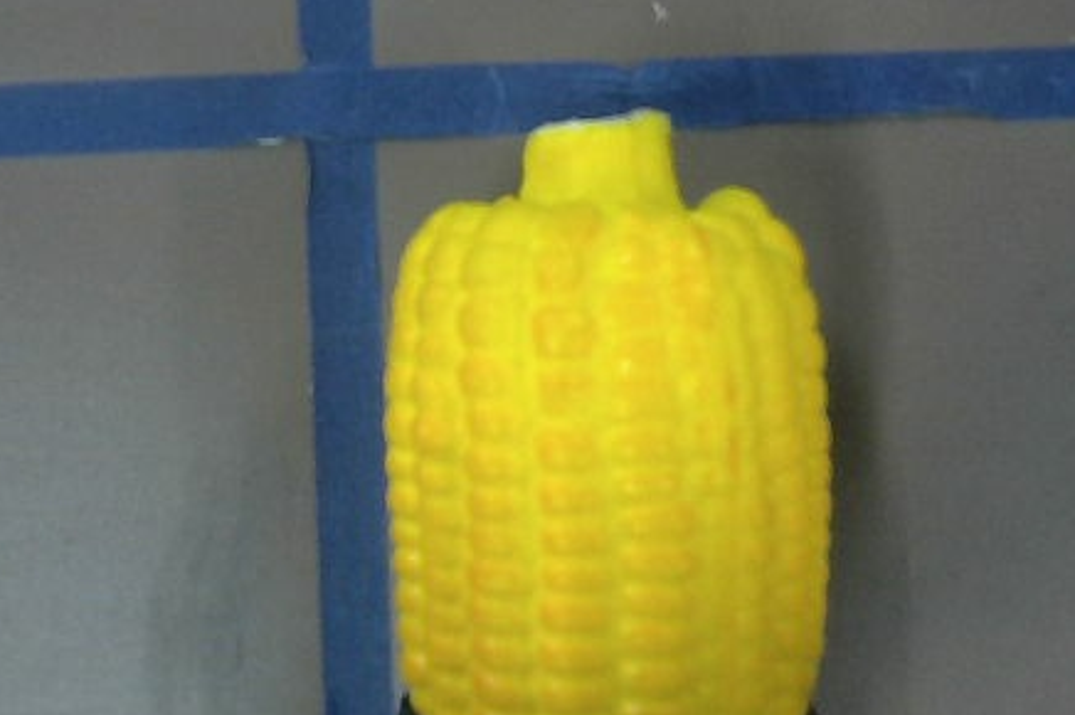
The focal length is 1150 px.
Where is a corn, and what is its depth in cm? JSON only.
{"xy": [607, 435], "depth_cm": 11.8}
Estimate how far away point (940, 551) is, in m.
0.164
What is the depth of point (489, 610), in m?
0.123
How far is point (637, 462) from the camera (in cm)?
11.8
